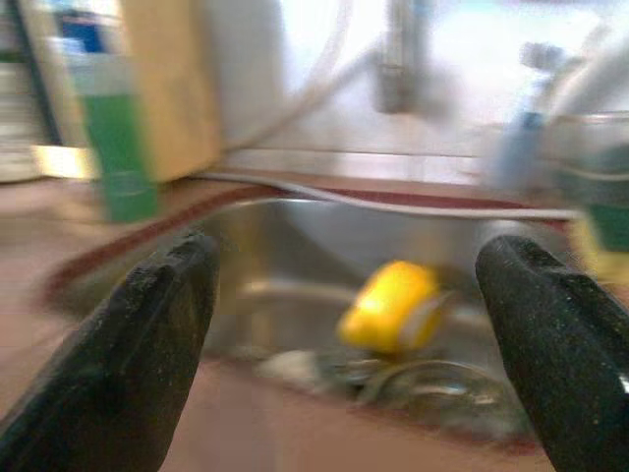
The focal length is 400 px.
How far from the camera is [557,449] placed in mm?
69

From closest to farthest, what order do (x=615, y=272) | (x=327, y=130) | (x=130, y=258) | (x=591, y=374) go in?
(x=591, y=374) → (x=615, y=272) → (x=130, y=258) → (x=327, y=130)

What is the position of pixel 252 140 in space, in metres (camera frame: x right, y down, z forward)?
(-0.094, -0.138, 0.599)

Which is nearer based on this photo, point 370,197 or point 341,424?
point 341,424

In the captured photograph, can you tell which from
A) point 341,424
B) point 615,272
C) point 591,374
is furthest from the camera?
point 615,272

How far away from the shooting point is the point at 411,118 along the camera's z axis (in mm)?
500

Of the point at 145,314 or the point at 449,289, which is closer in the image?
the point at 145,314

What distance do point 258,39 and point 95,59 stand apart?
238 millimetres

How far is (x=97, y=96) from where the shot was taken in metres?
0.373

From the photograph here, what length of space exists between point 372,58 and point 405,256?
0.248 m

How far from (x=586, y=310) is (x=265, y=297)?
48.3 centimetres

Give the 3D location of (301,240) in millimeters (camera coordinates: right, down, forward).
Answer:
(-17, 12, 523)

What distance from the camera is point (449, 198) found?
1.484 ft

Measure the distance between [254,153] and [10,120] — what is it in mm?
365

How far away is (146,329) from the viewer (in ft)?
0.206

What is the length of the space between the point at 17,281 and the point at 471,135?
48.0 centimetres

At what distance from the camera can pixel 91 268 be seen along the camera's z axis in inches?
13.43

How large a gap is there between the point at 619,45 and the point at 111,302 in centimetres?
51.1

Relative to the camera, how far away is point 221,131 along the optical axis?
61.5 centimetres

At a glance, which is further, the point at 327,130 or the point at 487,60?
the point at 327,130

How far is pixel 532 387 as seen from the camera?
0.076 meters

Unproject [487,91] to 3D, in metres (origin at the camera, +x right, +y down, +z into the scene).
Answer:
(0.201, -0.161, 0.455)

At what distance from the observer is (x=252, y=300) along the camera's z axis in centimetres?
52.5
